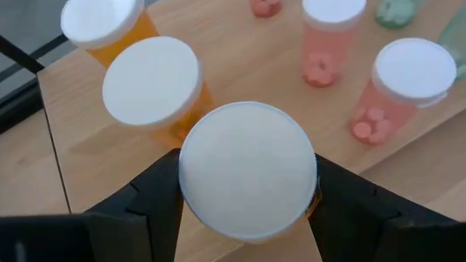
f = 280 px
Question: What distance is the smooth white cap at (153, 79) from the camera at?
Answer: 11.9 cm

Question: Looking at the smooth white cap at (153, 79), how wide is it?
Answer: 4.3 cm

